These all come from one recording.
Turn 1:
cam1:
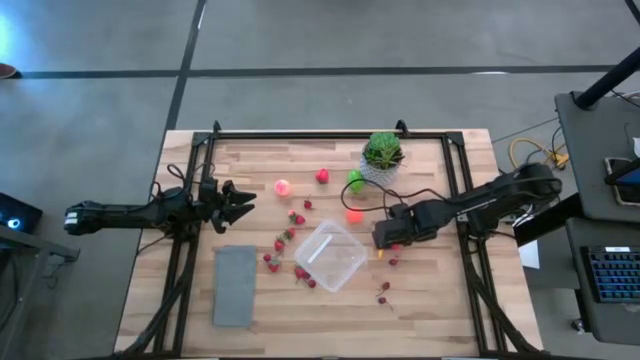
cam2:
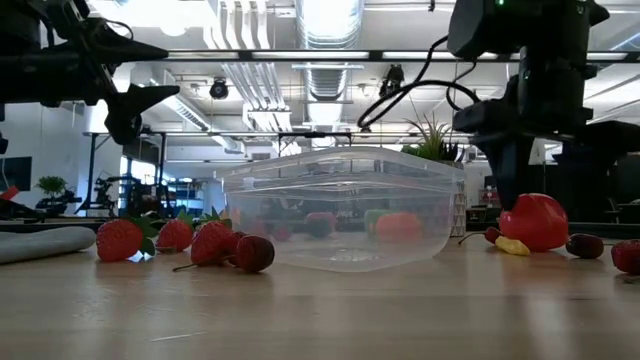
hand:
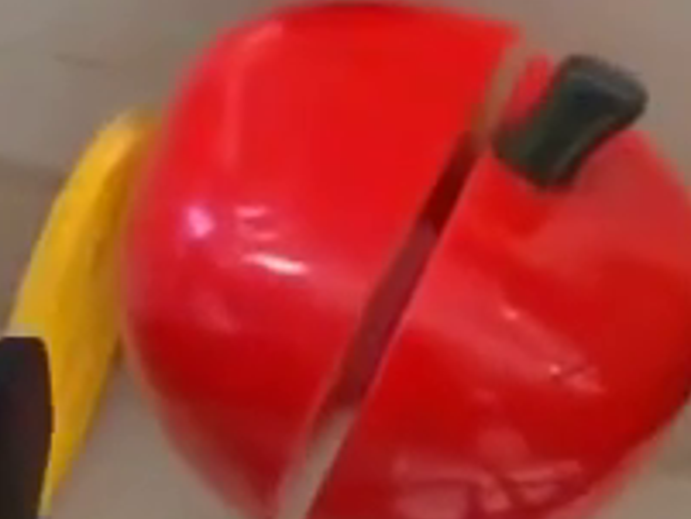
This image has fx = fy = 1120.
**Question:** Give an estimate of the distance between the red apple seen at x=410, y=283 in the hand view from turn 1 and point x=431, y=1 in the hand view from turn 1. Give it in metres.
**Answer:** 0.050 meters

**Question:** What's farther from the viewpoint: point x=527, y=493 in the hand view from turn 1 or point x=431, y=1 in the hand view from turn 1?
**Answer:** Point x=431, y=1 in the hand view from turn 1 is more distant.

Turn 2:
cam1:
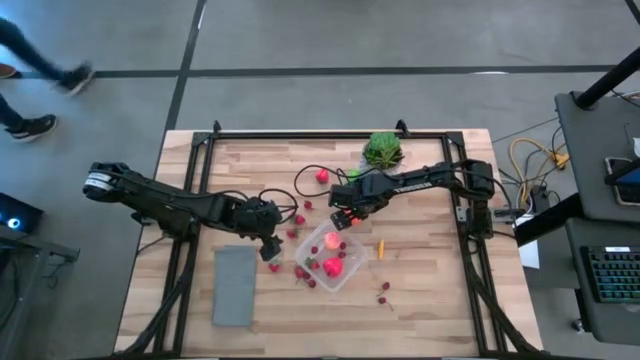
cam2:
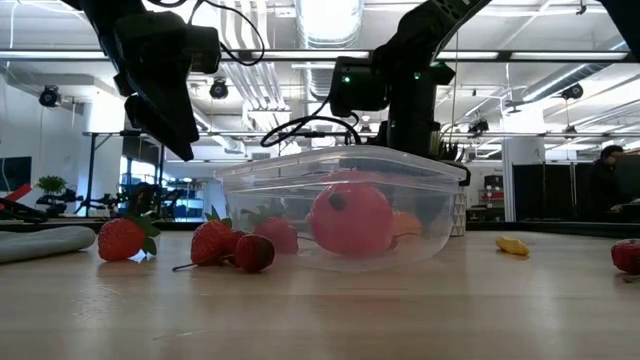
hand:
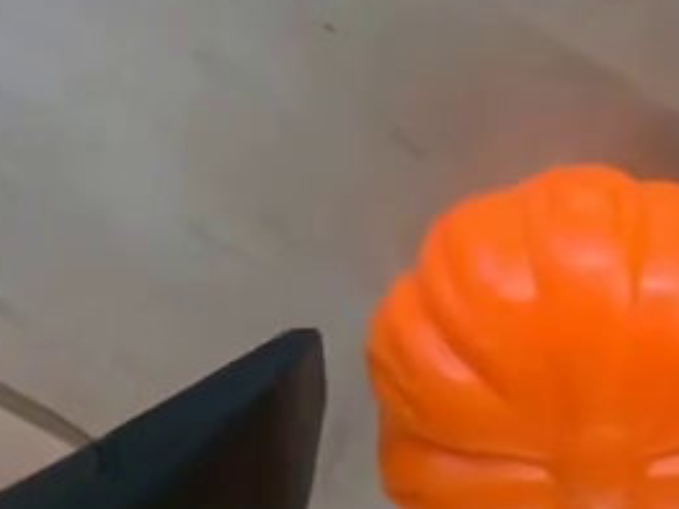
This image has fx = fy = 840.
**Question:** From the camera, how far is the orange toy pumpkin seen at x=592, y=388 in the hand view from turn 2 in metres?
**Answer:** It's roughly 0.079 meters from the lens.

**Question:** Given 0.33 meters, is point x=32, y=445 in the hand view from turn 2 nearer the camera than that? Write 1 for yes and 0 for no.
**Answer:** 1

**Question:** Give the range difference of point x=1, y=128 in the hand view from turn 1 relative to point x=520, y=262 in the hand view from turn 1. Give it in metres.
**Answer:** It's 0.045 meters deeper.

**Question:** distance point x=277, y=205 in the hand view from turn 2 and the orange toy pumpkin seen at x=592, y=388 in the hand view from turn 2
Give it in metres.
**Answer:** Straight line: 0.057 meters.

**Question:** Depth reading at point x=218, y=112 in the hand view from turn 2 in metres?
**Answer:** The camera is 0.120 meters from point x=218, y=112 in the hand view from turn 2.

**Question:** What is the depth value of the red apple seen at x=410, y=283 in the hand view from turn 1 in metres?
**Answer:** 0.096 meters or so.

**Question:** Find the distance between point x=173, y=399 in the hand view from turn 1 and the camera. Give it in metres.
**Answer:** About 0.104 meters from the camera.

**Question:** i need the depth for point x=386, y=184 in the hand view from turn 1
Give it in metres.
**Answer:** About 0.098 meters.

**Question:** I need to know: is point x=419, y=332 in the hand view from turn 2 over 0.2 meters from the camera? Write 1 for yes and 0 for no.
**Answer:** 0

